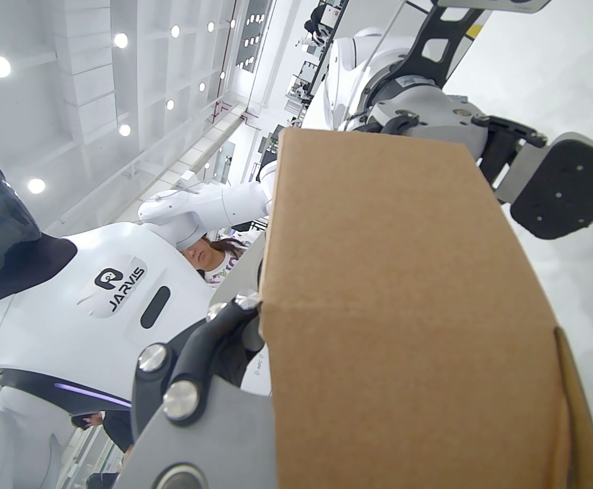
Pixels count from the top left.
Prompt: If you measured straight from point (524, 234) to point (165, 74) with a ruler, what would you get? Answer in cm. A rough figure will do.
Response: 605 centimetres

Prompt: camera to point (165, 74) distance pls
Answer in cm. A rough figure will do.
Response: 445 centimetres

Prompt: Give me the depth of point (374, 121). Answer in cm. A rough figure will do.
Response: 17 centimetres

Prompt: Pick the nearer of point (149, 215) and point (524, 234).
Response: Point (524, 234)

